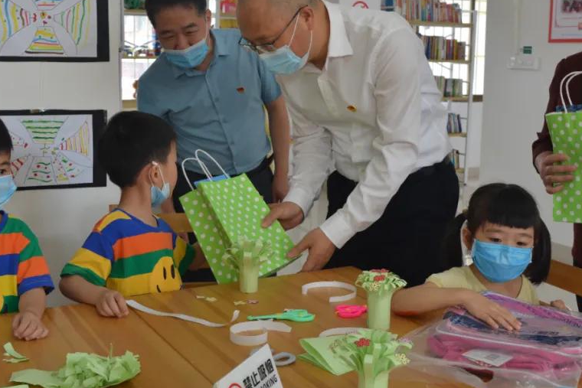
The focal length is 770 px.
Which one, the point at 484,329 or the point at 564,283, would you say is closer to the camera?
the point at 484,329

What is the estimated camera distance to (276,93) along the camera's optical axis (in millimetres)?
2852

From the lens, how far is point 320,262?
6.77 ft

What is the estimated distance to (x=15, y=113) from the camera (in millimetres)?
2820

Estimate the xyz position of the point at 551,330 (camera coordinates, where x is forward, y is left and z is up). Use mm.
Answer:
(1461, -494, -258)

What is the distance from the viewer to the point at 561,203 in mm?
1921

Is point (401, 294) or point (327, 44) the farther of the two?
point (327, 44)

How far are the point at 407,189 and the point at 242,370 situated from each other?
3.69 feet

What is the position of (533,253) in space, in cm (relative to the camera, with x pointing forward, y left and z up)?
(189, -59, -15)

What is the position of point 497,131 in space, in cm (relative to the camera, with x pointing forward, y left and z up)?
(562, -152, 46)

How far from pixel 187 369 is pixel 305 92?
1.06m

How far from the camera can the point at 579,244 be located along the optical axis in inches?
83.0

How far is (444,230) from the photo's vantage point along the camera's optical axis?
2242 mm

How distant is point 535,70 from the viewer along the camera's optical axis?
5256 millimetres

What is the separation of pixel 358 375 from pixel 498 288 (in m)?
0.68

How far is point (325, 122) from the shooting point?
229cm

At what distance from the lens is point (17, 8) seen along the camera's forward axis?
277 centimetres

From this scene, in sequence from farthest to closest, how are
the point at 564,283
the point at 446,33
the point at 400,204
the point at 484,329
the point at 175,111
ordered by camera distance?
the point at 446,33 → the point at 175,111 → the point at 400,204 → the point at 564,283 → the point at 484,329

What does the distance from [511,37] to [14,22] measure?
3758 mm

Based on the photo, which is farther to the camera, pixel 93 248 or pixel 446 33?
pixel 446 33

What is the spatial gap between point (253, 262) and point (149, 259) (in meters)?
0.34

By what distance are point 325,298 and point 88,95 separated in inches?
60.2

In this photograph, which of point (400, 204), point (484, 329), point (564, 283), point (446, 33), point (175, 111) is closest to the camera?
point (484, 329)
